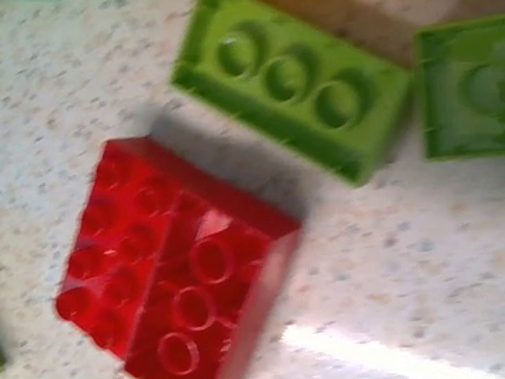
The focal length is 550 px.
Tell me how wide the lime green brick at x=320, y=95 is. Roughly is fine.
Approximately 3 cm.

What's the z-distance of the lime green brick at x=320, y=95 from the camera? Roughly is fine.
It's roughly 14 cm from the lens.

